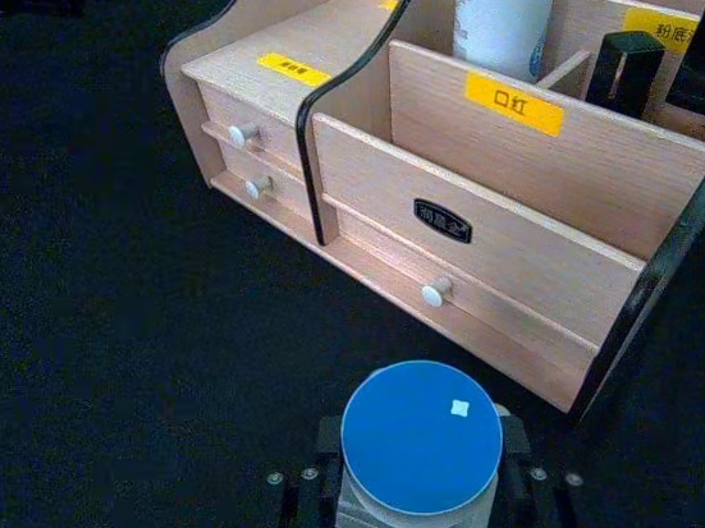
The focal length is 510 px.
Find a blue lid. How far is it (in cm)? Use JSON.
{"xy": [421, 430], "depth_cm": 15.0}
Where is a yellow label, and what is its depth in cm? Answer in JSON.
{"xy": [490, 93], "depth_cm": 22.9}
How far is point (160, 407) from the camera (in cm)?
23.8
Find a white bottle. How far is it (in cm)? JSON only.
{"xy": [504, 4], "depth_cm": 21.7}
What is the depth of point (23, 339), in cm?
26.5
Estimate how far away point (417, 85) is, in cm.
25.5
